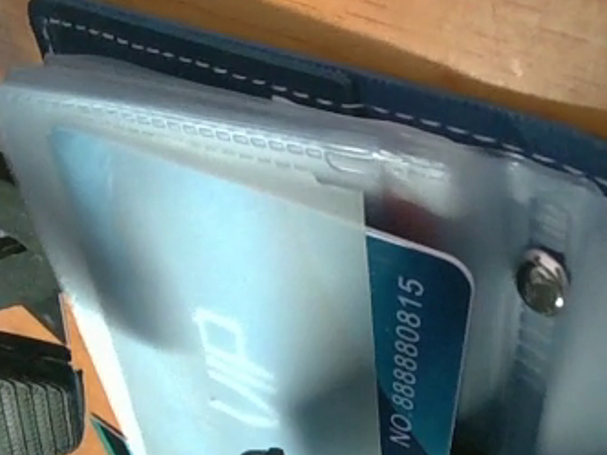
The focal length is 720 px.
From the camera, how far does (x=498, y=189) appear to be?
6.1cm

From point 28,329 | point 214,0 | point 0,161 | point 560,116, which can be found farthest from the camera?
point 28,329

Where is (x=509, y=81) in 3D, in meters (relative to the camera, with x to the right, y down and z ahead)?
(0.018, -0.013, 0.062)

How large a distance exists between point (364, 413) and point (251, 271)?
0.072 ft

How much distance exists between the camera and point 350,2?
69 millimetres

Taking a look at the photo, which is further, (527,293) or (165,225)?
(165,225)

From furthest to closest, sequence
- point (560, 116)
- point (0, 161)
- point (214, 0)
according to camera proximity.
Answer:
point (0, 161)
point (214, 0)
point (560, 116)

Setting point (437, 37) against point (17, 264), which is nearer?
point (437, 37)

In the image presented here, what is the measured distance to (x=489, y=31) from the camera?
6.0 centimetres

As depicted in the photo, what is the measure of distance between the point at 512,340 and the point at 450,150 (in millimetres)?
20

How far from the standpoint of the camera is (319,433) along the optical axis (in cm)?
9.4

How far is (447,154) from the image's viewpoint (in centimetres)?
6.2

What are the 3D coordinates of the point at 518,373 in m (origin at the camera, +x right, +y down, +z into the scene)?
(0.022, 0.015, 0.071)

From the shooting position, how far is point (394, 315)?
72 mm

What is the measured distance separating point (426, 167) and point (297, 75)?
19 mm

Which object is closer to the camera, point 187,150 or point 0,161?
point 187,150

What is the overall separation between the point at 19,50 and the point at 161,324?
0.053 m

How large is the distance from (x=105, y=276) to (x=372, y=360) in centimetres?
4.3

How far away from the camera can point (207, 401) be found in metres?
0.107

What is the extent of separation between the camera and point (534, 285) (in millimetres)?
63

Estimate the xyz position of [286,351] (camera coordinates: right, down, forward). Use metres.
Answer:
(-0.002, 0.015, 0.087)

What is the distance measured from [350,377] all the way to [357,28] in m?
0.039

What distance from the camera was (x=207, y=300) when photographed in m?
0.091
